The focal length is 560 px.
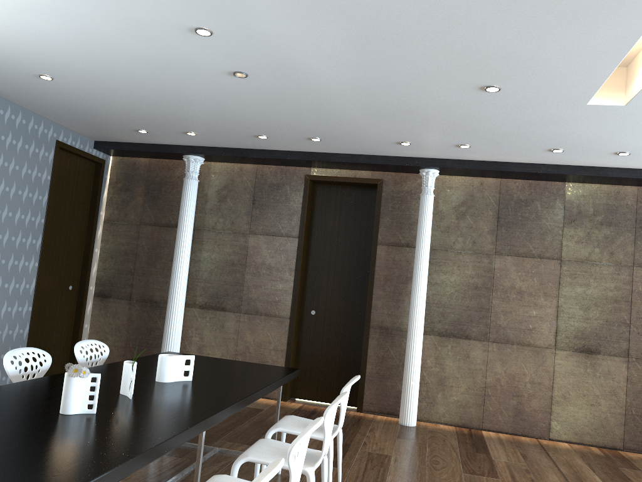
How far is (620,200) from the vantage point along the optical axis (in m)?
6.25

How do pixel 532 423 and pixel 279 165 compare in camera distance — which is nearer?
pixel 532 423

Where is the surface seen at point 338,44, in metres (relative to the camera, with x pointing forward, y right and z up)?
(3.60, 0.11, 1.27)

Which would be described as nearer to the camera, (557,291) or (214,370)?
(214,370)

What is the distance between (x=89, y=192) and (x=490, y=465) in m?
5.74

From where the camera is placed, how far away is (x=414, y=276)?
6.34 meters

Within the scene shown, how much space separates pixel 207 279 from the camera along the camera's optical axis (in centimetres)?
711

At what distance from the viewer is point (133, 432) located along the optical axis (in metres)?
2.39

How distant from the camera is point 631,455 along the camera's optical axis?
5860 mm

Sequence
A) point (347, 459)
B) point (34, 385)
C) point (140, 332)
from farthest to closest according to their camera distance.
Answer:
point (140, 332) > point (347, 459) > point (34, 385)

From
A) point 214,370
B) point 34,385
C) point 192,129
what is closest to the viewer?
point 34,385

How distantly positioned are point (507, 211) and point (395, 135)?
1.85 m

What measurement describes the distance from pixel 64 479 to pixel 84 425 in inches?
25.7

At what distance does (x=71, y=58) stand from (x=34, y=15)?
698 millimetres

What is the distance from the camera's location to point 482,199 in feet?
21.5

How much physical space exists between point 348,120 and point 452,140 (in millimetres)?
1104

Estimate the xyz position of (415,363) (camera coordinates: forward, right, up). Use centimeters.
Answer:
(621, 105, -137)

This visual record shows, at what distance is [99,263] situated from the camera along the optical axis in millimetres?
7437

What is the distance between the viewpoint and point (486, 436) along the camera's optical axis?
6043 mm

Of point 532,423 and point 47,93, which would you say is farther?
point 532,423

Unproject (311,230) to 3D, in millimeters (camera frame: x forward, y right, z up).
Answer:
(7154, -117, 133)

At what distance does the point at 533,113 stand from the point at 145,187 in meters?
5.01

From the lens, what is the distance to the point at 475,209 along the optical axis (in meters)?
6.55
